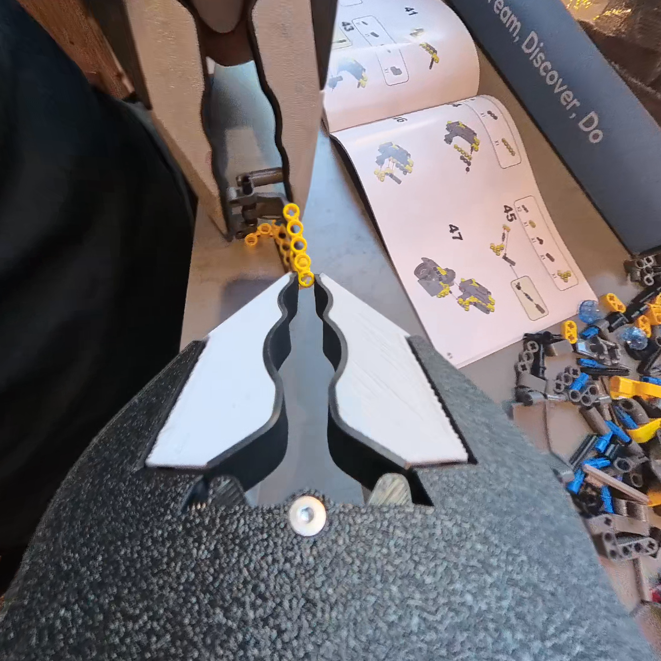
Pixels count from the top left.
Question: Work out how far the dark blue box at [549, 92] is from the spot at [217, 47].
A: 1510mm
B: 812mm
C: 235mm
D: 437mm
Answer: C

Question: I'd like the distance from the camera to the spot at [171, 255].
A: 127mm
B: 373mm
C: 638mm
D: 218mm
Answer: D

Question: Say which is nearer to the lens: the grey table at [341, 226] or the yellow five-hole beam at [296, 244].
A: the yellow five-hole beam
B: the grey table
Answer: A

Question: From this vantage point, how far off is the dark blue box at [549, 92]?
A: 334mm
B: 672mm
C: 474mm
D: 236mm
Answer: D

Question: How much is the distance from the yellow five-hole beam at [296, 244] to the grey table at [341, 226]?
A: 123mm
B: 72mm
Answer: B

